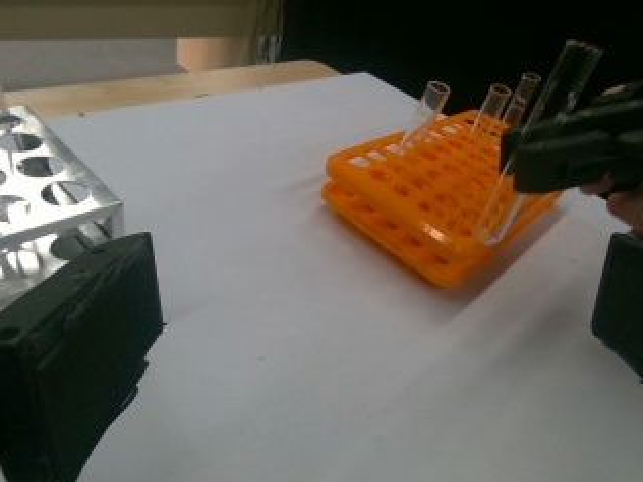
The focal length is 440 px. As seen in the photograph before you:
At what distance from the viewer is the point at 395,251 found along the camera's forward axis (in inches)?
12.06

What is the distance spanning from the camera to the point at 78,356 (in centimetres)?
6.6

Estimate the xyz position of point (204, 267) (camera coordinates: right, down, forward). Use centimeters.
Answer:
(-7.3, 1.7, 27.8)

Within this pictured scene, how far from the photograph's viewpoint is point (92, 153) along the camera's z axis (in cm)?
34.5

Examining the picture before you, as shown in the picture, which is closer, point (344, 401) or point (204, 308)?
point (344, 401)

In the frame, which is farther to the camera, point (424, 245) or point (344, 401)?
point (424, 245)

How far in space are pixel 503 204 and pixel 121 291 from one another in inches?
7.72

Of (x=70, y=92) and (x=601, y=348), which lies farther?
(x=70, y=92)

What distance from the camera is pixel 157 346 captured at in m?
0.228

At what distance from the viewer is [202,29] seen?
5.479 ft

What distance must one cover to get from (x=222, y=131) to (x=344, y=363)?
0.865 feet

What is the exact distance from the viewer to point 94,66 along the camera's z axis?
204.5cm

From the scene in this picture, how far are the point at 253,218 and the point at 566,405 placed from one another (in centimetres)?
23.5

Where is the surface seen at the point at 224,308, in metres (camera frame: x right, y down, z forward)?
(-0.056, 0.039, 0.256)

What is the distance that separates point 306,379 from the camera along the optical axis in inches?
9.12

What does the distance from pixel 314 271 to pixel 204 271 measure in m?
0.071

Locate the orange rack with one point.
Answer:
(428,200)

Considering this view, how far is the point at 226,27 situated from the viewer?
5.659 ft
